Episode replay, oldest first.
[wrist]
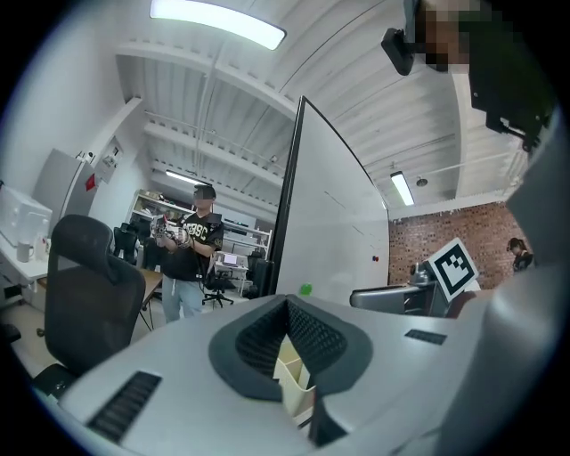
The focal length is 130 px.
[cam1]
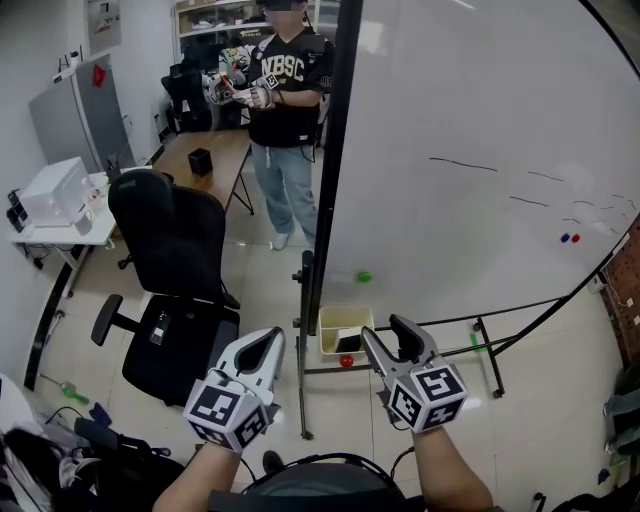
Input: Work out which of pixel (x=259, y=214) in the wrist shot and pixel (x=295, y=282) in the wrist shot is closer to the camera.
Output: Pixel (x=295, y=282) in the wrist shot, by the look of it.
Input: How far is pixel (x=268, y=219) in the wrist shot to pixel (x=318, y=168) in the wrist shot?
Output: Estimated: 4.64 metres.
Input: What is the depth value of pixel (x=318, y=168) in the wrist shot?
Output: Maybe 0.38 metres.
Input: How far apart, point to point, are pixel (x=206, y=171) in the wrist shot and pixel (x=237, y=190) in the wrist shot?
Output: ~1.18 metres
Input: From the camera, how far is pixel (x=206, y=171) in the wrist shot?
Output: 3.27 metres.
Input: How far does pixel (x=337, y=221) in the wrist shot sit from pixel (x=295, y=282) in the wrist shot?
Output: Around 0.25 metres, point to point.
